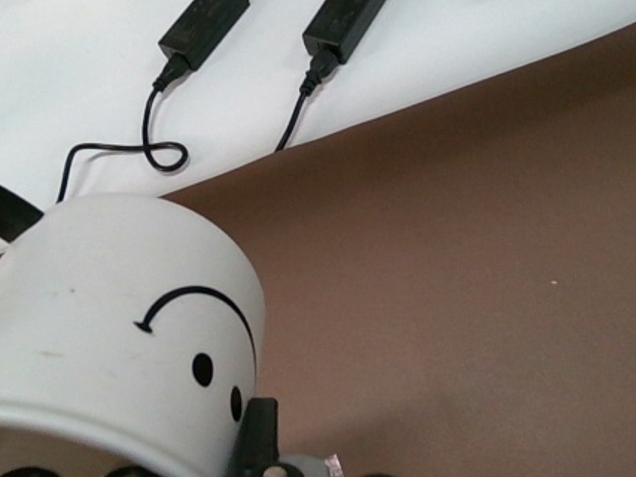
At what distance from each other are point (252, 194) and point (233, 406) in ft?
1.286

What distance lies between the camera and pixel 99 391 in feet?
0.380

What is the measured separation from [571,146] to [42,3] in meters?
0.674

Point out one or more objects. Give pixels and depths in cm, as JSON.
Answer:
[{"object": "cup", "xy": [76, 346], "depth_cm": 12.0}]

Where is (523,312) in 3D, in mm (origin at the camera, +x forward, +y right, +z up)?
(432, 148, -53)

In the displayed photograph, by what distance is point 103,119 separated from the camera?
617mm

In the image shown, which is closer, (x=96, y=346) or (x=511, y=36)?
(x=96, y=346)

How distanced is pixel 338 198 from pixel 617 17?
0.305 meters

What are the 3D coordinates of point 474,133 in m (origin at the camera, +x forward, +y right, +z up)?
(0.505, 0.134, 0.091)

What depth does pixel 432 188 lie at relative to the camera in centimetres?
49.1

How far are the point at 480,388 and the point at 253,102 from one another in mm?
344

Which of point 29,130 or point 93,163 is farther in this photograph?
point 29,130

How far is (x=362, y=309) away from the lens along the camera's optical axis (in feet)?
1.505

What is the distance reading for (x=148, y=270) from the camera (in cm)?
14.5

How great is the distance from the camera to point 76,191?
58.2 centimetres

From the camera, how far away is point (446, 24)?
0.573 metres

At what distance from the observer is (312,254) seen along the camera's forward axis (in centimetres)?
48.8

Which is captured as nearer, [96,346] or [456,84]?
[96,346]
